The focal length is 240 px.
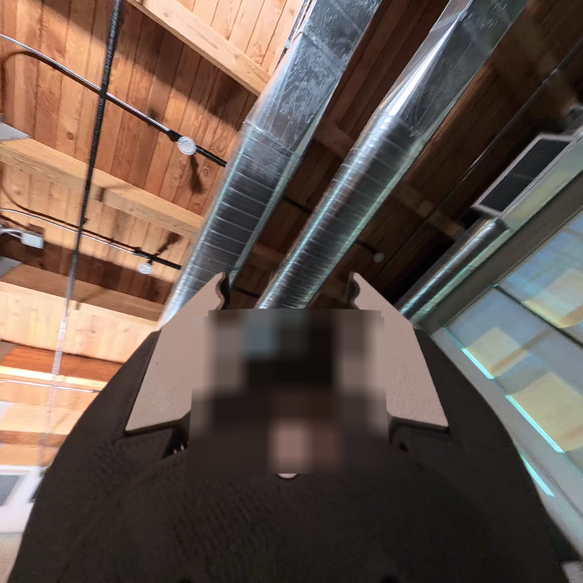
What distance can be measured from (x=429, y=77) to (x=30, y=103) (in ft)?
9.23

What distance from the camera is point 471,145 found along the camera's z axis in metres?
2.47

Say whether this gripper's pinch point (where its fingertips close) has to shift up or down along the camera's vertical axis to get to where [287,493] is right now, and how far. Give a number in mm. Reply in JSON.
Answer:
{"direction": "down", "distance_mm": 51}

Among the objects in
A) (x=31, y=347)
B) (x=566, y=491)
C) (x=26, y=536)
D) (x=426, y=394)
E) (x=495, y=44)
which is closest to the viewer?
(x=26, y=536)

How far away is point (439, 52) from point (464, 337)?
2657 millimetres

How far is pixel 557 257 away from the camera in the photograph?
237.9 centimetres

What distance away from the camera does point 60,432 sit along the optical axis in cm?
377.4

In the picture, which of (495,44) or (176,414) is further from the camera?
(495,44)

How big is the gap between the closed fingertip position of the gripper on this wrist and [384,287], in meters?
3.38

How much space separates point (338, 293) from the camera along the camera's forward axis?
9.901ft

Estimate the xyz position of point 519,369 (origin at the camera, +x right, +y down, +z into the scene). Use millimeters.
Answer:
(2186, 744, 2346)

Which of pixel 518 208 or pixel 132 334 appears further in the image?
pixel 132 334

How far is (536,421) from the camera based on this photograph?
2.13m

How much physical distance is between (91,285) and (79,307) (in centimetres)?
32.0

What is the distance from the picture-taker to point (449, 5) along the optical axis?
1.48 meters

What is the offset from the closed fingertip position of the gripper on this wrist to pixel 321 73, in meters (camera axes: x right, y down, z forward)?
(0.180, -1.307, 1.325)

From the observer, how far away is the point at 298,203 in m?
2.54

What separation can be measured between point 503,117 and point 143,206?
3.46 meters

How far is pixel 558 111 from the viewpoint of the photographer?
2125 mm

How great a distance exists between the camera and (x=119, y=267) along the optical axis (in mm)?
2682

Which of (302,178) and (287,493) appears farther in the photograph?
(302,178)

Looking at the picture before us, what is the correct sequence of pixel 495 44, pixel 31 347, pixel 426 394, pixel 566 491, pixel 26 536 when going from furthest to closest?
pixel 31 347, pixel 566 491, pixel 495 44, pixel 426 394, pixel 26 536

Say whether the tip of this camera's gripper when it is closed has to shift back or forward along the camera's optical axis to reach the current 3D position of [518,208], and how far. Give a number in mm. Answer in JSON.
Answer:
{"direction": "forward", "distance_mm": 1882}

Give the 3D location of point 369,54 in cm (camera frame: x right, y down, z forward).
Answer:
(61.8, -188.8, 194.9)

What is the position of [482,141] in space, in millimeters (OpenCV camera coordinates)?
(1925, -1512, 2463)

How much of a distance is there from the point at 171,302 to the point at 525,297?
11.520 feet

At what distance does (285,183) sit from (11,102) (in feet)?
6.93
